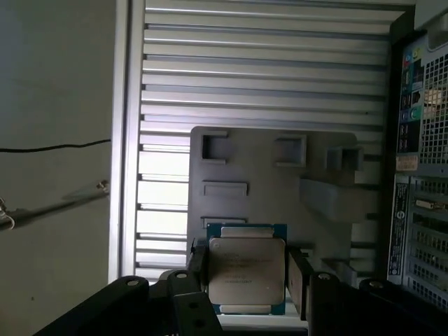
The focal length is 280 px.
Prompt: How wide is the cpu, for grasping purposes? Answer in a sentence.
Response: Measured across, the cpu comes to 4.3 cm.

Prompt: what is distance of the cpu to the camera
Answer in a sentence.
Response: The camera is separated from the cpu by 15.5 cm.

